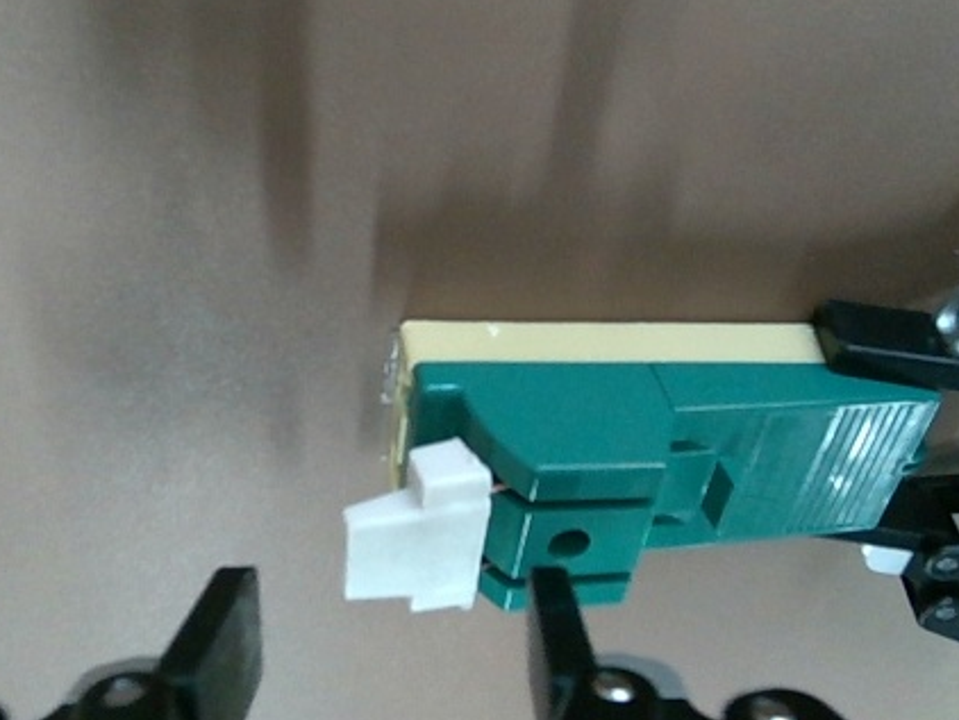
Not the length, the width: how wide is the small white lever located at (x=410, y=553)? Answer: 2.7 centimetres
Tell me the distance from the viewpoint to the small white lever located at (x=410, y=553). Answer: 16.7 centimetres
